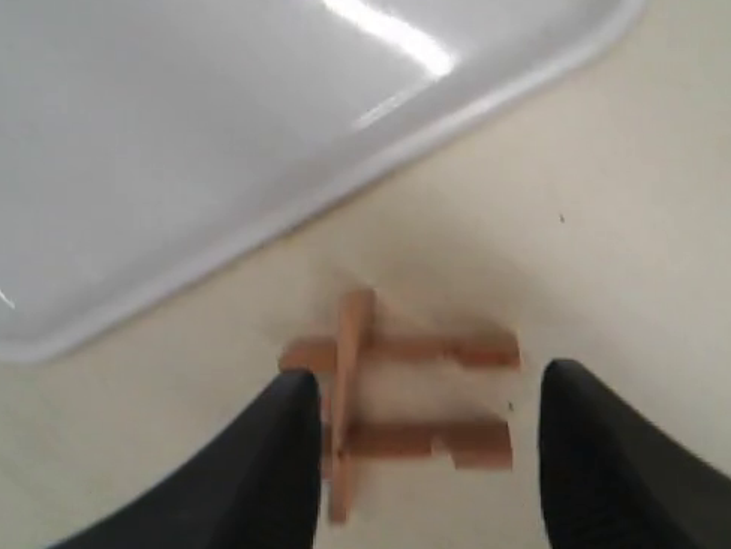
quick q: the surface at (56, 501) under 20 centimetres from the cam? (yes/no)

no

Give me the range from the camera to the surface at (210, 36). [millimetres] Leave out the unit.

251

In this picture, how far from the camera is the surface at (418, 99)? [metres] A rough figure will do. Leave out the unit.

0.24

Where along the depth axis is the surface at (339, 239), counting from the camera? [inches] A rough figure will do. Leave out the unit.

10

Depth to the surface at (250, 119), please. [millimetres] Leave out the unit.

253

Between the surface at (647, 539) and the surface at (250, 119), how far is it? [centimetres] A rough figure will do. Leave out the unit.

21

